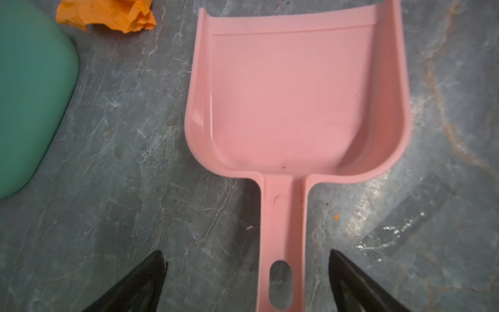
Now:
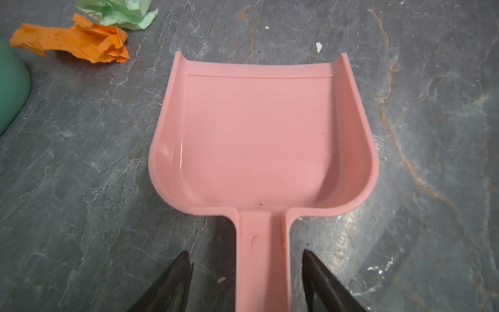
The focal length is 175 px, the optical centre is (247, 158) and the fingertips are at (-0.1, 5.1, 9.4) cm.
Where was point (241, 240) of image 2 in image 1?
[265, 200]
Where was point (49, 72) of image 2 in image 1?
[91, 46]
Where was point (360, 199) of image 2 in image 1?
[384, 167]
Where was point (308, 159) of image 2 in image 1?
[336, 123]
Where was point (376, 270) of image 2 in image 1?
[392, 230]
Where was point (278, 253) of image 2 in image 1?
[297, 211]
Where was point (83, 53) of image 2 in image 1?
[116, 24]
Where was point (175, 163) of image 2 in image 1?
[206, 128]
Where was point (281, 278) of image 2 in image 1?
[298, 232]
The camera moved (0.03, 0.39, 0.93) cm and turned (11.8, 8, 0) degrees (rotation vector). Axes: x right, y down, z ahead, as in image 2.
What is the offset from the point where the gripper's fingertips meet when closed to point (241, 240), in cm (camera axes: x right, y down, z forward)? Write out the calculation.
Match in image 1: (265, 200)
Lens distortion: small
Corrected for the turn = (265, 200) rotated by (-11.8, -8, 0) degrees = (241, 240)
Parallax in x = 241 - 241 = 0 px, too small to triangulate
Estimated depth ~ 8.6 cm
Right of the camera ~ -0.3 cm
Down from the camera ~ 3.8 cm
Offset = (right, down, depth) - fingertips = (-0.3, 3.8, 8.6) - (-0.1, 5.1, 9.4) = (-0.2, -1.3, -0.8) cm
Between the fingers? maybe
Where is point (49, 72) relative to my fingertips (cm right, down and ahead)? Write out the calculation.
Match in image 1: (91, 46)
Lens distortion: small, but non-square pixels can throw off triangulation
Estimated depth ~ 16.6 cm
Right of the camera ~ -18.8 cm
Down from the camera ~ -7.7 cm
Offset = (right, down, depth) - fingertips = (-18.8, -7.7, 16.6) - (-0.1, 5.1, 9.4) = (-18.7, -12.8, 7.2) cm
Between the fingers? no
